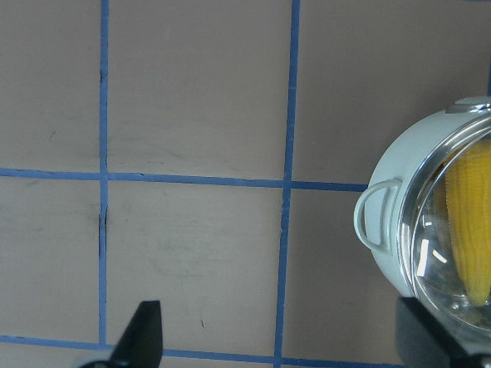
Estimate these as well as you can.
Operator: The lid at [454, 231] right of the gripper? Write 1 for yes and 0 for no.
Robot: 1
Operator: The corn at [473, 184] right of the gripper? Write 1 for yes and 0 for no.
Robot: 1
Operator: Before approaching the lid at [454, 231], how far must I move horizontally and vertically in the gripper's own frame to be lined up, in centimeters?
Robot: The gripper should go 21.1 cm to the right and 3.4 cm down.
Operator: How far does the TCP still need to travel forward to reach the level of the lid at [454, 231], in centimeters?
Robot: It's 24.6 cm.
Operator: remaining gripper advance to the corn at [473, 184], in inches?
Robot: About 8.9 in, forward only.
